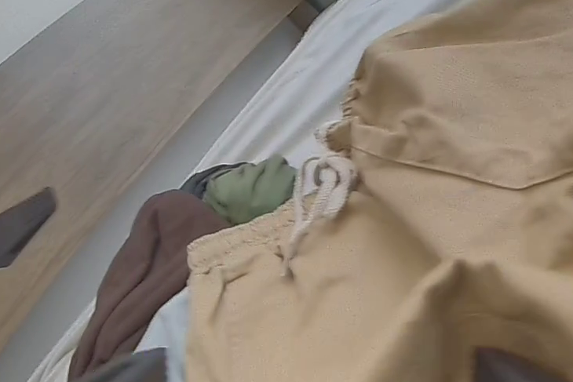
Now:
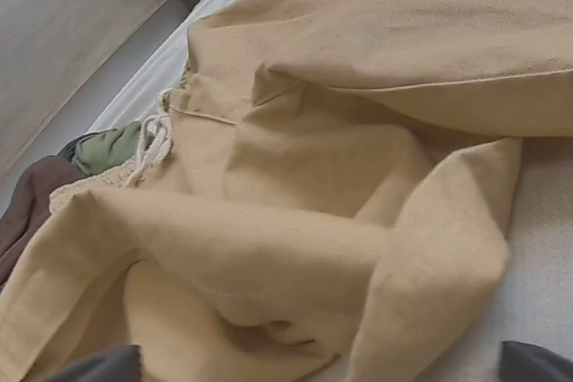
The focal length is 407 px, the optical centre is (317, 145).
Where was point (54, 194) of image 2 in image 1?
[195, 245]
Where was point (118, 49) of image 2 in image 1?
[232, 72]
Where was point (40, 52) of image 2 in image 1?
[153, 75]
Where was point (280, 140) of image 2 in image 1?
out of view
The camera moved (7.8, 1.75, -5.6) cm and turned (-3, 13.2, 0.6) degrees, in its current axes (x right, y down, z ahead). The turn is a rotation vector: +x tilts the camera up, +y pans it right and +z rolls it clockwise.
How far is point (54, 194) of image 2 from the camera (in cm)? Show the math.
In image 1: (195, 245)
Lens distortion: too large to triangulate
Depth by eye: about 31.9 cm
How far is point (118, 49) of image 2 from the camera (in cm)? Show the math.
In image 1: (232, 72)
Lens distortion: too large to triangulate
Depth by eye: about 103.2 cm
